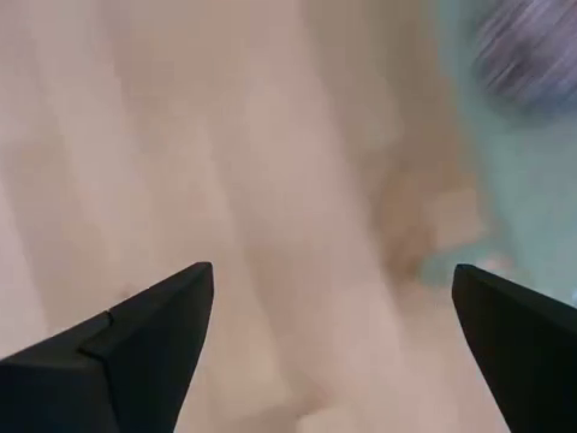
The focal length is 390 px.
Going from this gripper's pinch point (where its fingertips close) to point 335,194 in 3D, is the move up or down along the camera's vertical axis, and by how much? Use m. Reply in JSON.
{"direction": "up", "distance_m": 0.034}

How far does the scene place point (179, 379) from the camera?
0.09 metres

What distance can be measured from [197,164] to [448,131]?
0.616ft

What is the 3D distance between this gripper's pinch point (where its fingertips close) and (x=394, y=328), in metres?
0.19

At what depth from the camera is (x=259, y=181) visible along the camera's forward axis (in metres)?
0.28

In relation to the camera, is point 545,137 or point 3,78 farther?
point 545,137

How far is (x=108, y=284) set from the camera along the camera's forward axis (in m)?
0.27

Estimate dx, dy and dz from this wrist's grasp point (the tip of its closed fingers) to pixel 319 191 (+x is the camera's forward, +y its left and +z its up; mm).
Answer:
(171, -8, 36)

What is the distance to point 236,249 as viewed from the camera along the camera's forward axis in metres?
0.27

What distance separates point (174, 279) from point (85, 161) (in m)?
0.21

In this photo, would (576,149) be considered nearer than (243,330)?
No

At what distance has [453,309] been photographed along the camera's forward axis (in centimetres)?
28.3

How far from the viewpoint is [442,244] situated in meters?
0.28

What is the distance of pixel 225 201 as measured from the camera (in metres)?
0.28

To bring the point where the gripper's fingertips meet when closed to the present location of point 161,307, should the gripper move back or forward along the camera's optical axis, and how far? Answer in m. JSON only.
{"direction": "back", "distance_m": 0.032}

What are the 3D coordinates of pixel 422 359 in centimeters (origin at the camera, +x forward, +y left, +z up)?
(27.9, -9.8, -10.3)

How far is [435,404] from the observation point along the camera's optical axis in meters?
0.28

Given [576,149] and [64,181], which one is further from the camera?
[576,149]

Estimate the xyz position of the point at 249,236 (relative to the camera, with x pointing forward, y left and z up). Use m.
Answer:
(0.275, 0.027, -0.014)

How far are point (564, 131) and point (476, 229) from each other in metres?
0.11

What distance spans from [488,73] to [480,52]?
0.02 meters

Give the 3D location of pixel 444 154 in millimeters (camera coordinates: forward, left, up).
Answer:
(289, -117, 47)

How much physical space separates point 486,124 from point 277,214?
175mm

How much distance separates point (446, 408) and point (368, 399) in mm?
59

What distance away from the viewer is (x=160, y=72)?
0.28 metres
